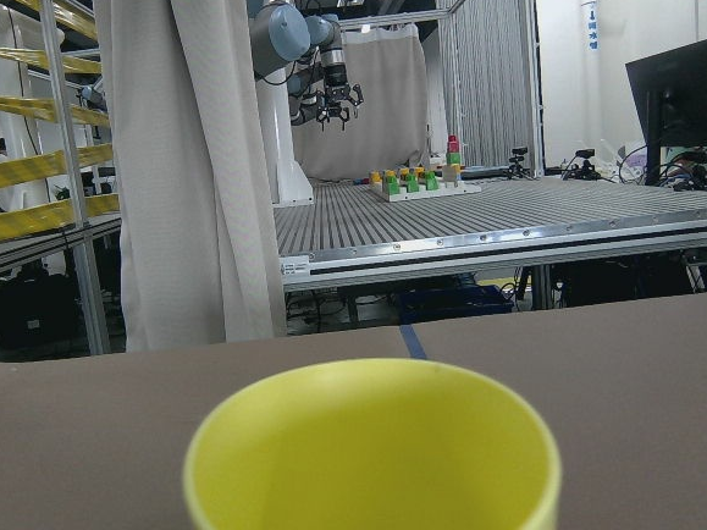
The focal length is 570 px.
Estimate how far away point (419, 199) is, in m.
1.798
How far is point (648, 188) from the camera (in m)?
1.413
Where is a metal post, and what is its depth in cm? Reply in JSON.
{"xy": [62, 117], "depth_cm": 213.6}
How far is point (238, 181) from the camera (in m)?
0.951
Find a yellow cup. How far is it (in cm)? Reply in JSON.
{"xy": [358, 443], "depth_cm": 15.0}
